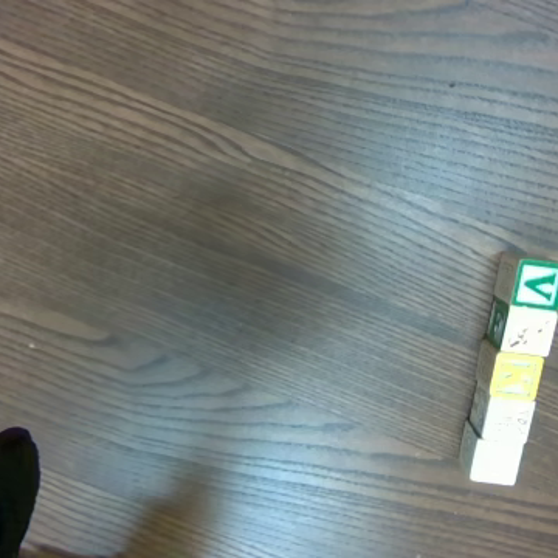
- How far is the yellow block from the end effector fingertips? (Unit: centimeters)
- 26.2 cm
